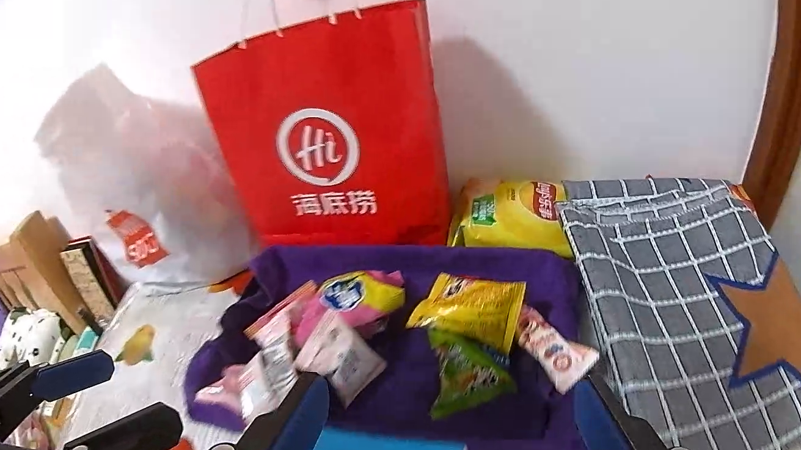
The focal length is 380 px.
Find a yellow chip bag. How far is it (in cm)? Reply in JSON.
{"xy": [473, 308], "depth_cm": 28.8}
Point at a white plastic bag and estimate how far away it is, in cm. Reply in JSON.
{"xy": [143, 176], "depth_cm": 29.2}
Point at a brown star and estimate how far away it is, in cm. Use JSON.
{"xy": [754, 305], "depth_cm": 30.2}
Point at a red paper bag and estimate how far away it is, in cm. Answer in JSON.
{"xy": [323, 112], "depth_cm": 29.8}
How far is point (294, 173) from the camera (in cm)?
34.8
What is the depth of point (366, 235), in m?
0.40
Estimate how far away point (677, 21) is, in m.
0.31
